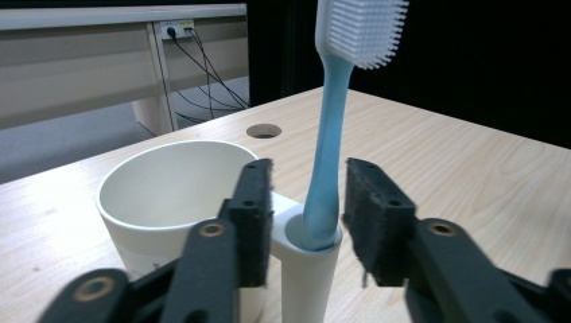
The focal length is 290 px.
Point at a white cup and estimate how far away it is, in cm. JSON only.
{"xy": [163, 191], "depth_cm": 17.0}
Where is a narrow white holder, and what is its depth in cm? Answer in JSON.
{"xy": [307, 265], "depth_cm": 10.2}
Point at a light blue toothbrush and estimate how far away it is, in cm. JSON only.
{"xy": [360, 23], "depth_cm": 7.0}
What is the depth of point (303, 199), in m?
0.28
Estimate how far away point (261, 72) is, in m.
1.41
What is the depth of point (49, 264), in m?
0.21
